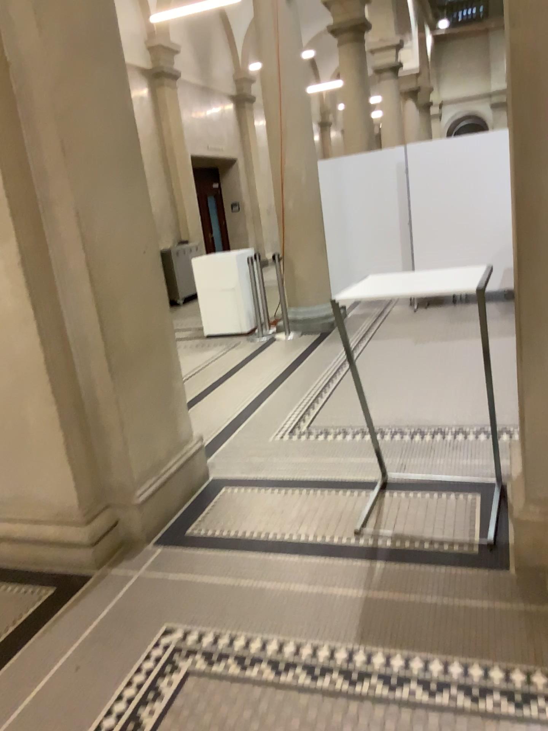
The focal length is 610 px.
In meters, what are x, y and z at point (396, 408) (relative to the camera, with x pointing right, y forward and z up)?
(0.87, 4.25, -0.36)

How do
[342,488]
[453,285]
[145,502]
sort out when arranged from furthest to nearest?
[342,488] → [145,502] → [453,285]

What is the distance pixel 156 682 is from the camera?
6.70 ft

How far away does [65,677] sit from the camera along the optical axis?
2129mm

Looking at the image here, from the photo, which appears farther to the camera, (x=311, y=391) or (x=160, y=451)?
(x=311, y=391)

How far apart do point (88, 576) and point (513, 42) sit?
2673mm

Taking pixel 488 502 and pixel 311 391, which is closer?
pixel 488 502

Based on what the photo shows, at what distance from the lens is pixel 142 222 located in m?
3.12

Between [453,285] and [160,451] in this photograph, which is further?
[160,451]

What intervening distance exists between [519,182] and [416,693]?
1.66 metres

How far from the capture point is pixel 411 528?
9.02 feet

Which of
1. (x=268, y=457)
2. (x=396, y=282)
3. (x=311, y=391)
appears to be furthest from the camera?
(x=311, y=391)

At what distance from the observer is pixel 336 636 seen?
7.07ft

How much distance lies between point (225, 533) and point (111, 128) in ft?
6.59

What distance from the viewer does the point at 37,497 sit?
2.90 m

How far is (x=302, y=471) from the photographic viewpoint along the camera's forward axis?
351cm

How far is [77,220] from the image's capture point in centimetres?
267

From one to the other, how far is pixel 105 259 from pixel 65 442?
2.81 ft

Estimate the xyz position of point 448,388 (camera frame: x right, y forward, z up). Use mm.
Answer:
(1294, 4477, -228)

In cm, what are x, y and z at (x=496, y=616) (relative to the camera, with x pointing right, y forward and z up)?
(79, 214, -92)

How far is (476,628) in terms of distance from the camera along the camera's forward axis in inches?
82.9

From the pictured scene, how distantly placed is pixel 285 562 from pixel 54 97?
7.23ft

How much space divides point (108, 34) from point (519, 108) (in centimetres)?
192
